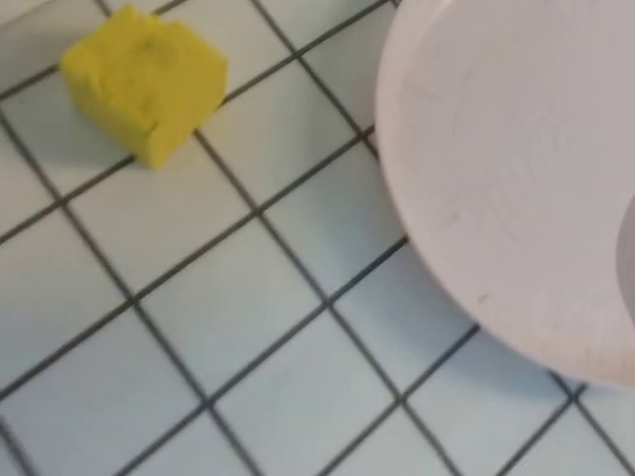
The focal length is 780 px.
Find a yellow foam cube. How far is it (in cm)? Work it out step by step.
Pixel: (143, 83)
Opposite edges: (92, 33), (201, 124)
Apparent span = sqrt((201 - 92)^2 + (124 - 33)^2) = 142 px
True span ≈ 4.6 cm
Depth = focal length * true span / apparent span = 780 * 4.6 / 142 = 25.3 cm
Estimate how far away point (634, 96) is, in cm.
33.4
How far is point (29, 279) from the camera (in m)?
0.25
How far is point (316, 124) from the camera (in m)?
0.30
